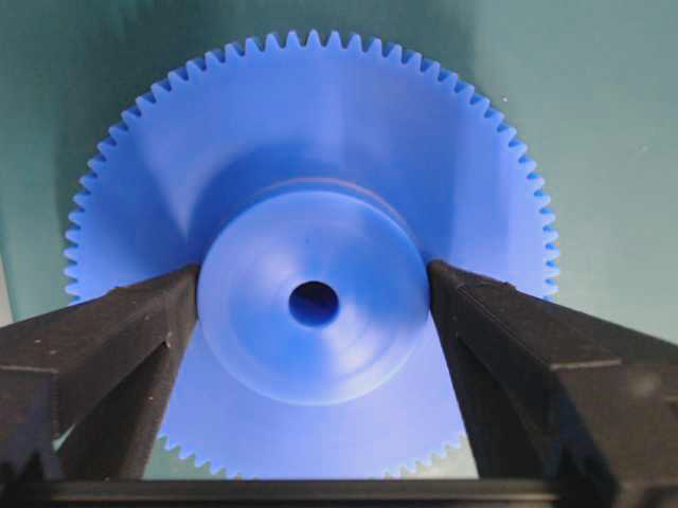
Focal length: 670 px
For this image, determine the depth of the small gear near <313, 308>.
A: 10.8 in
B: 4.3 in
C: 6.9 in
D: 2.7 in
C
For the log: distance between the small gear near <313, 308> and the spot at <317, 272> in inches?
0.6 in.
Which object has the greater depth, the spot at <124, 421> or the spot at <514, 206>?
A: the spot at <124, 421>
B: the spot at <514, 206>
B
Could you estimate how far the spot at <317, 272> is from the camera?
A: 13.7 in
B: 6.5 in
B
